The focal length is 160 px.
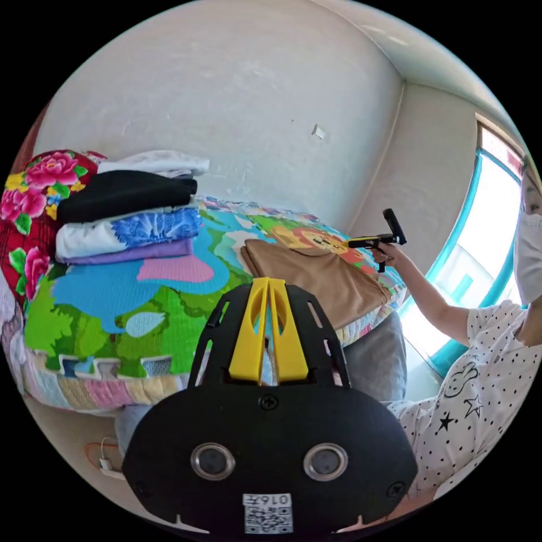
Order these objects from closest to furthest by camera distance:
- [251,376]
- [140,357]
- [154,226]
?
[251,376]
[140,357]
[154,226]

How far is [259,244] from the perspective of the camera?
53.0 centimetres

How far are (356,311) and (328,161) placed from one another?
5.168ft

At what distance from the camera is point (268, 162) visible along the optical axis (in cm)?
110.2

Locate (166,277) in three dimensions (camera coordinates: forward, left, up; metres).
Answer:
(0.334, 0.255, -0.004)

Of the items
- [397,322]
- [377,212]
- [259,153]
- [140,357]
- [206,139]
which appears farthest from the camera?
[377,212]

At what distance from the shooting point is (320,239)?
3.010 feet

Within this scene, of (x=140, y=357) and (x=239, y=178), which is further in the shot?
(x=239, y=178)

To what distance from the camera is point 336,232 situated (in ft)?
3.947

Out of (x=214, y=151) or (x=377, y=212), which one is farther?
(x=377, y=212)

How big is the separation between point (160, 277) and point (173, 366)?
218mm

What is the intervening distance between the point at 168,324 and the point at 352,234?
8.229ft

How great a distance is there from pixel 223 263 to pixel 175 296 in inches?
7.21

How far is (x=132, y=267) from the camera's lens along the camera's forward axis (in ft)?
1.040

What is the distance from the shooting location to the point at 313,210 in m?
1.652

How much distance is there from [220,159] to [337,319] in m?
1.232

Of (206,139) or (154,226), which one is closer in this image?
(154,226)

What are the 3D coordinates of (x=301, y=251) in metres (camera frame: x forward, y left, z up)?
(0.614, -0.115, 0.095)

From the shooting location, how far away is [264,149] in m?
1.010

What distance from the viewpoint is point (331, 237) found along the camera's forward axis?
101.7cm

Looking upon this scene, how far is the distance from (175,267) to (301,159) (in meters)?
1.405

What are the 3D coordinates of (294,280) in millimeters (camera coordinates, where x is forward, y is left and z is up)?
(448, -62, -13)

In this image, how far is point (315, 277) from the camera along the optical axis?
488 mm
